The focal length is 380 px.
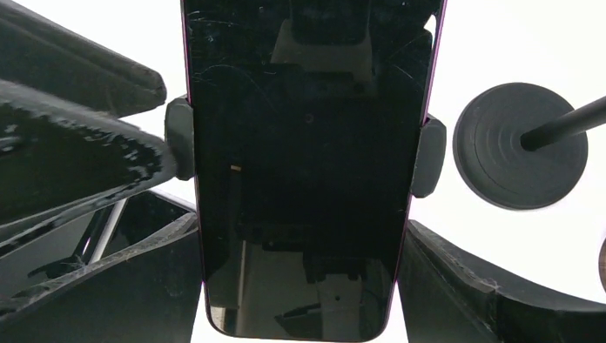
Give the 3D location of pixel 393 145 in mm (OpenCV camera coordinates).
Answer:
(27, -8, 112)

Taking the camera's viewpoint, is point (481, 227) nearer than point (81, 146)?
No

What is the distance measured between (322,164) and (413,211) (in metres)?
0.24

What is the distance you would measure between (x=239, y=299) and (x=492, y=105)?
286 mm

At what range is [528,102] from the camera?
323 mm

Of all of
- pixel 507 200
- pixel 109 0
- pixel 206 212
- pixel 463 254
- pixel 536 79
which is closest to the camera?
pixel 463 254

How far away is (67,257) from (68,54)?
26.3 cm

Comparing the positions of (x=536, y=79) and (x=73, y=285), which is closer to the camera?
(x=73, y=285)

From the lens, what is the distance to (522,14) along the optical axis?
348mm

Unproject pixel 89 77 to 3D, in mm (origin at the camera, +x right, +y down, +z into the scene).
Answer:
(-76, -33, 134)

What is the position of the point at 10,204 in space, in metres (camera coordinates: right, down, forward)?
(-0.071, 0.008, 0.090)

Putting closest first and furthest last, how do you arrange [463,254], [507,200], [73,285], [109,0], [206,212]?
[73,285] < [463,254] < [206,212] < [507,200] < [109,0]

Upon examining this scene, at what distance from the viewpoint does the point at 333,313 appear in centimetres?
13.6

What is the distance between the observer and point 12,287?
1.070 feet

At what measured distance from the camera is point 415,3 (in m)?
0.10

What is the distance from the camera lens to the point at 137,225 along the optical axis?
0.33 metres

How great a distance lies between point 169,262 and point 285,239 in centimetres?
3.8

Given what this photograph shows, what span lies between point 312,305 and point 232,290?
1.14 inches

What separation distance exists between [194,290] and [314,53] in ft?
0.28

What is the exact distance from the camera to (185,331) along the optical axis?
0.12 metres

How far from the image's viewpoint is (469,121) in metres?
0.33

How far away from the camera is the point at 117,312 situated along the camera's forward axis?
75 mm

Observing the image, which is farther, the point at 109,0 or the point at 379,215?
the point at 109,0
